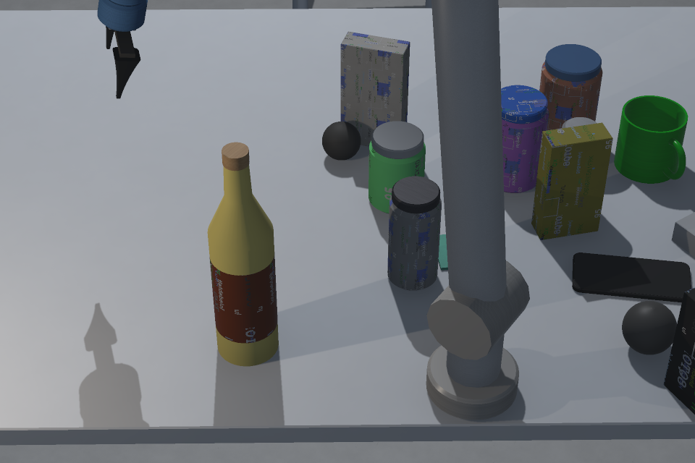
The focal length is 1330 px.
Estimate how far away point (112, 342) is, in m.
1.65
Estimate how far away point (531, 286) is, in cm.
173.2
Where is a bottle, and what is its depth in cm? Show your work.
Pixel: (242, 268)
Edge pixels: (209, 256), (274, 252)
Size in the image = √((274 - 209)² + (256 - 252)²) = 65 px
Physical size ≈ 7.4 cm
Distance = focal length × physical size / size in the image = 1330 × 7.4 / 65 = 151.4 cm
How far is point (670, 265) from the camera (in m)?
1.75
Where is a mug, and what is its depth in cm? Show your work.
Pixel: (649, 147)
Edge pixels: (646, 183), (659, 96)
Size in the image = √((659 - 646)² + (183 - 96)²) = 88 px
Physical size ≈ 12.8 cm
Distance = focal length × physical size / size in the image = 1330 × 12.8 / 88 = 193.5 cm
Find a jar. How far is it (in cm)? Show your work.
Pixel: (394, 159)
Edge pixels: (369, 166), (424, 168)
Size in the image = √((424 - 369)² + (168 - 166)²) = 55 px
Physical size ≈ 7.5 cm
Distance = focal length × physical size / size in the image = 1330 × 7.5 / 55 = 181.4 cm
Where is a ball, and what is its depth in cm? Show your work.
Pixel: (341, 140)
Edge pixels: (341, 121), (341, 160)
Size in the image = 160 - 121 = 39 px
Physical size ≈ 5.5 cm
Distance = focal length × physical size / size in the image = 1330 × 5.5 / 39 = 187.6 cm
